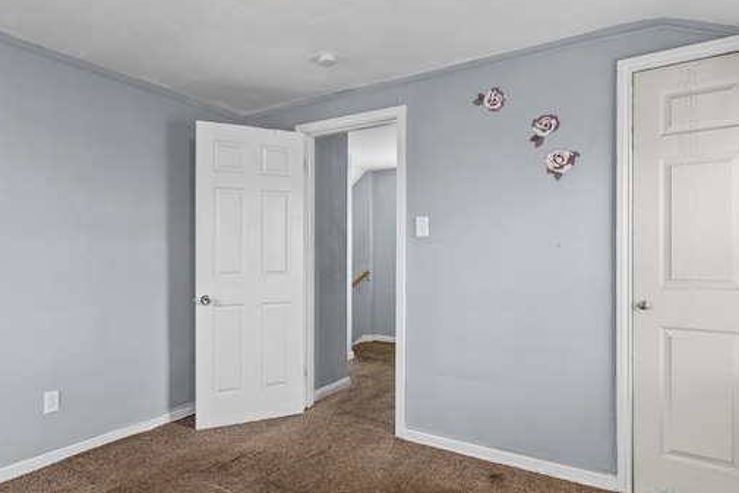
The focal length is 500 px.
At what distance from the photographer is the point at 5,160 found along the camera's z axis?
2.46 m

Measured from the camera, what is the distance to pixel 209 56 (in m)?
2.81

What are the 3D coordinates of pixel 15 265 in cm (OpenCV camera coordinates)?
(-185, 10, 248)

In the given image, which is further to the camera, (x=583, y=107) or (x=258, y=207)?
(x=258, y=207)

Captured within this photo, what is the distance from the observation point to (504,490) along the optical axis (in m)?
2.49

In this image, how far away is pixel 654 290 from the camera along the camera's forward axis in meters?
2.45

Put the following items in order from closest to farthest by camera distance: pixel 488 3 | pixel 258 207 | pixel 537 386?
pixel 488 3, pixel 537 386, pixel 258 207

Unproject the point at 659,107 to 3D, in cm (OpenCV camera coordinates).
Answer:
(136, -65, 244)

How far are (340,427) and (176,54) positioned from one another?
252 centimetres

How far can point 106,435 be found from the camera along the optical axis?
2.90 m

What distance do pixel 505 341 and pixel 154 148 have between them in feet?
8.35

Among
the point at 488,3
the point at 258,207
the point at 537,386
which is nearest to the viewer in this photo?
the point at 488,3

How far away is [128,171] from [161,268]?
2.21 ft

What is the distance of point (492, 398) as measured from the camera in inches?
112

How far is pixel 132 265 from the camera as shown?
310 cm

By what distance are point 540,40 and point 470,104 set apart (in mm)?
487

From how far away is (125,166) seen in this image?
10.1 ft

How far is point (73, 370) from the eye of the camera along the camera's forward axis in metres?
2.75

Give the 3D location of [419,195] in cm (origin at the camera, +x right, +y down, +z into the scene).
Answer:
(30, -32, 313)

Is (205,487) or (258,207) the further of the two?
(258,207)

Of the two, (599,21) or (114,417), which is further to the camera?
(114,417)

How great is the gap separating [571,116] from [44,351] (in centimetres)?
308

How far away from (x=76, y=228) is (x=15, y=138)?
0.57 meters
